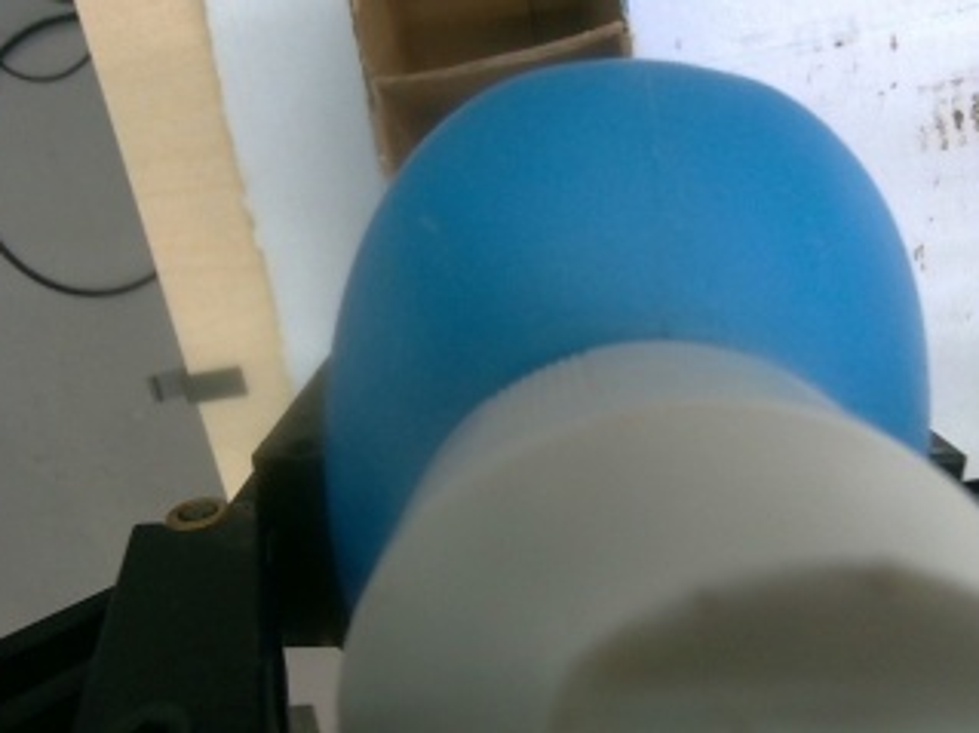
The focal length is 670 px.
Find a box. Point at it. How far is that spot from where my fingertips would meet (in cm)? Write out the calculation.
Where the fingertips would meet: at (566, 409), depth ≈ 11.4 cm
Box: at (443, 44), depth ≈ 39.2 cm
Forward = object depth - fingertip depth = 39.2 - 11.4 = 27.8 cm
Right of the fingertips ≈ -4.9 cm
Down from the fingertips ≈ -19.7 cm
Straight-line distance = sqrt(forward^2 + right^2 + down^2) = sqrt(27.8^2 + (-4.9)^2 + (-19.7)^2) = 34.4 cm
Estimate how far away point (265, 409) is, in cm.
48.1
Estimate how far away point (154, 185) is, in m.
0.44
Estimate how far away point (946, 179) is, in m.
0.41
